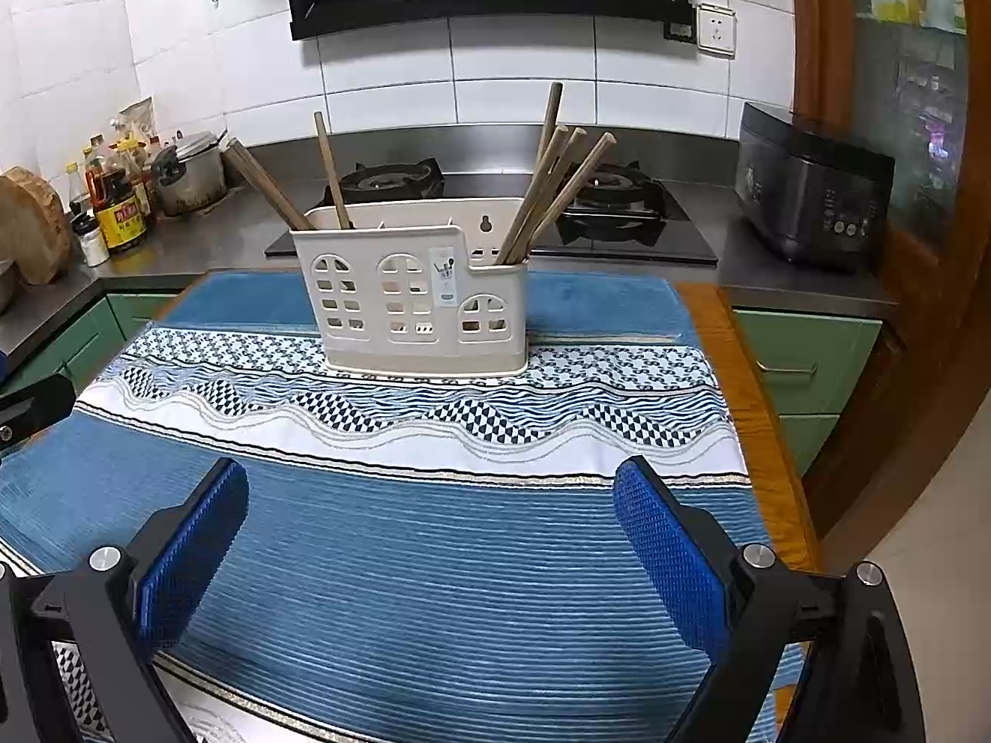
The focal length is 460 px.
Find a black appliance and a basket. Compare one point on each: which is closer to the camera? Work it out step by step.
Black appliance: at (813, 193), depth ~ 49.0 cm
Basket: at (405, 292), depth ~ 36.8 cm
Comparison: 36.8 < 49.0
Answer: basket
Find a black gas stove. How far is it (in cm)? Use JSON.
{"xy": [622, 217], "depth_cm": 73.0}
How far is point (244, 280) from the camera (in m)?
0.645
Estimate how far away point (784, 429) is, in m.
0.643
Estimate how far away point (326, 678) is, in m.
0.202
